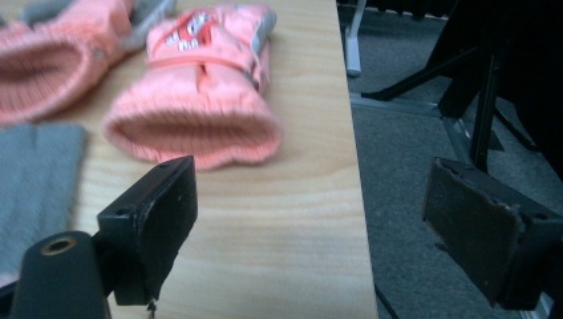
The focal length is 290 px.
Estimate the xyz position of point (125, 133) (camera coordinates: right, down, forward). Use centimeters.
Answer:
(-8.7, -1.5, 16.1)

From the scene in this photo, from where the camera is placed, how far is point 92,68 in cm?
18.8

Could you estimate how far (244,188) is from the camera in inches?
6.86

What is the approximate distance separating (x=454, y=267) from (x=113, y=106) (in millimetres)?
924

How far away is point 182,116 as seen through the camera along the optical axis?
146 millimetres

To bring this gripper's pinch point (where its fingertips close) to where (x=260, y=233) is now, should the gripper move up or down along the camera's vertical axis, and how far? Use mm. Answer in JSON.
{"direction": "down", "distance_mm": 31}

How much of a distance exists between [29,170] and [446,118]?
4.495 ft

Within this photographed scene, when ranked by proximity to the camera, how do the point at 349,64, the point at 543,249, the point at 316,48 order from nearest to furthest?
the point at 543,249 → the point at 316,48 → the point at 349,64

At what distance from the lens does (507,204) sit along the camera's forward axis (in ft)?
0.213

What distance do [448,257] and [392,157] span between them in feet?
1.239

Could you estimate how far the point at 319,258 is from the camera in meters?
0.149

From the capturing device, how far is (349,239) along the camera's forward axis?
0.515 ft

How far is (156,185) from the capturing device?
0.075m

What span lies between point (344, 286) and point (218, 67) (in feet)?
0.444

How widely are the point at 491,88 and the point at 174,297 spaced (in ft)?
3.987

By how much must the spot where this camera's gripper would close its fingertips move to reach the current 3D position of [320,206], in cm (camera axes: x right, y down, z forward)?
(1.5, 1.9, 5.7)

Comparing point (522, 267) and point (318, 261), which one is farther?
point (318, 261)

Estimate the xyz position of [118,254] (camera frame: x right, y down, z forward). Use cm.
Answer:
(-3.5, 2.1, 6.2)

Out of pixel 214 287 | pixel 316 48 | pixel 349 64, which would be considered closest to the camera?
pixel 214 287

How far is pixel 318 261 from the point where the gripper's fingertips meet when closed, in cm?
5.7

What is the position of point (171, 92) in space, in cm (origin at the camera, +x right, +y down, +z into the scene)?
(-5.5, -3.4, 14.5)

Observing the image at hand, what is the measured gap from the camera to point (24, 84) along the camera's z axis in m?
0.182

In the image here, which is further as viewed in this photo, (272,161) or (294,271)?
(272,161)

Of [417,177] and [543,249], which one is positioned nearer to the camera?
[543,249]

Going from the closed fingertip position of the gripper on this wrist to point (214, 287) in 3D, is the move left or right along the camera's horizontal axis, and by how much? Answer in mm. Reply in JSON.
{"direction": "left", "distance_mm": 40}

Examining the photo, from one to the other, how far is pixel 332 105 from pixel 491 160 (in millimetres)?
1135

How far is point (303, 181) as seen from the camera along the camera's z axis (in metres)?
0.181
